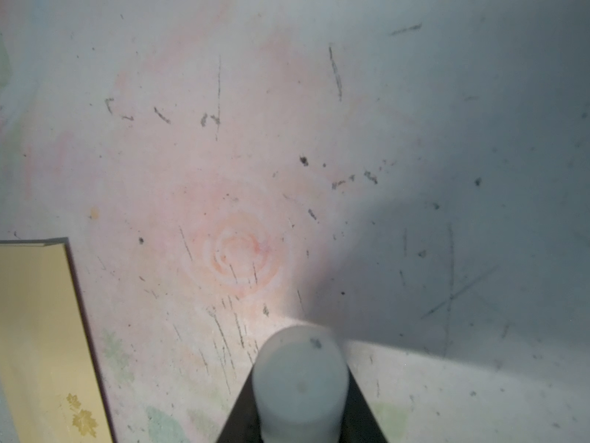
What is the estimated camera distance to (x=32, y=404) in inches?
7.31

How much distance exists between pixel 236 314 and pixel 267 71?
10.2cm

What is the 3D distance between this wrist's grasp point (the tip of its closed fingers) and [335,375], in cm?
3.4

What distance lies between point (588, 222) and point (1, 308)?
32.3 centimetres

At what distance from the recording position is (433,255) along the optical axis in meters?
0.092

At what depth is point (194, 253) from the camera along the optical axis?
123 millimetres

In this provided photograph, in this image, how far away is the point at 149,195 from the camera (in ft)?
0.413

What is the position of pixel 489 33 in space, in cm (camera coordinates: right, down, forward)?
(6.0, -5.4, 7.9)

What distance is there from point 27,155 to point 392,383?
0.223 metres

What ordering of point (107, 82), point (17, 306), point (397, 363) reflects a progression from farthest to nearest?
point (17, 306), point (107, 82), point (397, 363)

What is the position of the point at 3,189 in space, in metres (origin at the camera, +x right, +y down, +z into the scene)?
(-0.181, -0.018, 0.157)

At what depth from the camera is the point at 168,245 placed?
0.127 meters

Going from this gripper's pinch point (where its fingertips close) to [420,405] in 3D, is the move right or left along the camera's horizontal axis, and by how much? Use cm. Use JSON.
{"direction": "right", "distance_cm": 5.3}

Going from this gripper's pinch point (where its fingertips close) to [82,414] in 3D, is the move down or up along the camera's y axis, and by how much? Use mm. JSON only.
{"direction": "down", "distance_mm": 71}

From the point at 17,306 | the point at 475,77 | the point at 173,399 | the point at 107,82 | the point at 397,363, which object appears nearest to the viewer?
the point at 475,77

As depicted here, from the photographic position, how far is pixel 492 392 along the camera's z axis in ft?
0.307

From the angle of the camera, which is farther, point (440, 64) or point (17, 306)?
point (17, 306)

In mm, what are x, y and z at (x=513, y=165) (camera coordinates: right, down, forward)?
(71, -17, 82)

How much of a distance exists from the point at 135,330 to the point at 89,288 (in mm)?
39

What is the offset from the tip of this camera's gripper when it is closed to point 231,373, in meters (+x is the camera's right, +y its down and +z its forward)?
(-0.033, 0.021, 0.037)

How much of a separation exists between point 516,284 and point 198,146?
5.31 inches

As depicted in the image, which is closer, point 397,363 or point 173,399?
point 397,363

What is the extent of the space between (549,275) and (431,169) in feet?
0.169

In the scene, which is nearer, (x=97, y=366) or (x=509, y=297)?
(x=509, y=297)

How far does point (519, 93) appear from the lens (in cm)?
7.9

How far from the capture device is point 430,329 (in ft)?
0.317

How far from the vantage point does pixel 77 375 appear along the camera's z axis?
0.162 m
